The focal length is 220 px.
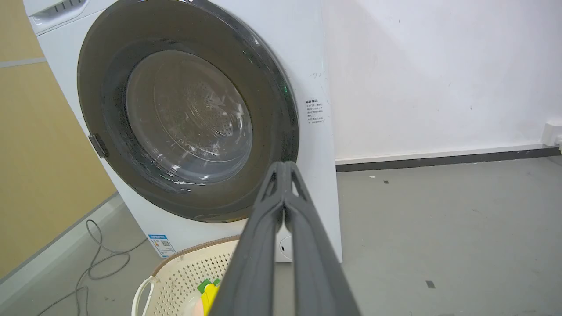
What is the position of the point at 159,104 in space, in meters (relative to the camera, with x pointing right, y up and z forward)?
(-0.291, 0.125, 0.509)

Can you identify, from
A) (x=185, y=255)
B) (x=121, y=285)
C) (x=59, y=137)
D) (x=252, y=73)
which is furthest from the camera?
(x=59, y=137)

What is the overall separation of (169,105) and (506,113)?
1.22 m

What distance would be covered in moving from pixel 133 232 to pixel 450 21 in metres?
1.52

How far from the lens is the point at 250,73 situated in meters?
0.36

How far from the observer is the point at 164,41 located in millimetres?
378

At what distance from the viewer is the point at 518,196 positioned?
0.71m

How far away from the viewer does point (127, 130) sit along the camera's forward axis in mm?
507

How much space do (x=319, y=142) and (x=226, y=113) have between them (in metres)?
0.22

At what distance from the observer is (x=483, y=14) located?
2.250 ft

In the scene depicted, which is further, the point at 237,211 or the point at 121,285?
the point at 121,285

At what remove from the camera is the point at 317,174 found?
475mm

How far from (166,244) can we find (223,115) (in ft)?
1.64

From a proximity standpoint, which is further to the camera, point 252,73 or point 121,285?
point 121,285

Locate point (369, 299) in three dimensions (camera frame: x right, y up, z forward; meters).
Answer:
(0.226, -0.365, 0.536)

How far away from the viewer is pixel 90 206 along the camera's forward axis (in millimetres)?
1025

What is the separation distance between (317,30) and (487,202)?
0.85 meters

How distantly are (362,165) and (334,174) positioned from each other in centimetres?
60.2

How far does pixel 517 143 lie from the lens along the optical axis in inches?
34.11

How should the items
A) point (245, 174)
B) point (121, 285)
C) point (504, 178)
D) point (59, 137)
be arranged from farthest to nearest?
point (59, 137), point (504, 178), point (121, 285), point (245, 174)

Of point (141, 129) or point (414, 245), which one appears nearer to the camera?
point (141, 129)

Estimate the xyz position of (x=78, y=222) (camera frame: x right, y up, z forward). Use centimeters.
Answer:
(-95.4, -31.4, 97.0)

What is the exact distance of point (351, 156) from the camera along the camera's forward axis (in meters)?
1.00
